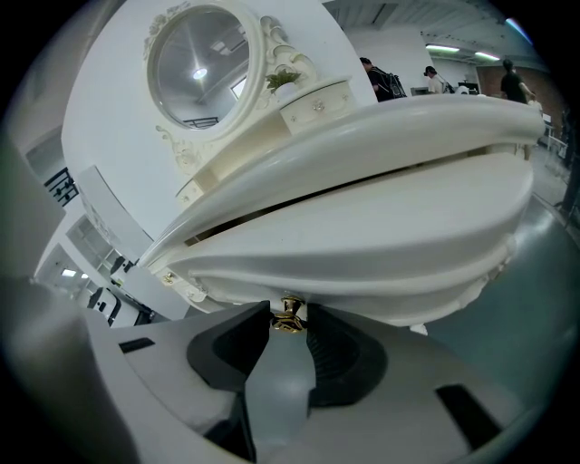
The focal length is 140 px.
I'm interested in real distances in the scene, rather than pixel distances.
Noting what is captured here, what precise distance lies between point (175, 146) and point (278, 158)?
0.705 meters

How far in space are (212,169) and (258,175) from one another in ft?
1.741

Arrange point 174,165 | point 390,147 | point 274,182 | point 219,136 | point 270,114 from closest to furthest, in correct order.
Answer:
point 390,147, point 274,182, point 270,114, point 219,136, point 174,165

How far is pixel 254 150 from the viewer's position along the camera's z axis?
40.2 centimetres

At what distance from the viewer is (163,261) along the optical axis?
270 mm

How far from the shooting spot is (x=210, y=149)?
443 mm

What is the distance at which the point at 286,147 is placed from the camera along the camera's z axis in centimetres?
6.2

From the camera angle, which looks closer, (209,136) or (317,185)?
(317,185)

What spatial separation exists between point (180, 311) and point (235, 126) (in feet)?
5.773

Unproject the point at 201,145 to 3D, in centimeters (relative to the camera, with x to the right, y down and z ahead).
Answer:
(-35.3, -35.4, 43.1)

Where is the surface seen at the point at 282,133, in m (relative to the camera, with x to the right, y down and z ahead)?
(-0.022, -0.281, 0.330)

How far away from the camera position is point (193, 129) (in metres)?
0.390

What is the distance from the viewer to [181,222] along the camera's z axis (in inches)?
5.58

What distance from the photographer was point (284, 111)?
0.837 feet

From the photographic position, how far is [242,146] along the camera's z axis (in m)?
0.377

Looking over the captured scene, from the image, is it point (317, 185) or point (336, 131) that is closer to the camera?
point (336, 131)

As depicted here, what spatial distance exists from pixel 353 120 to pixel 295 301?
0.115 metres

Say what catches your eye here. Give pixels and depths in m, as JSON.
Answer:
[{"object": "small brass drawer knob", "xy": [288, 312], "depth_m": 0.094}]
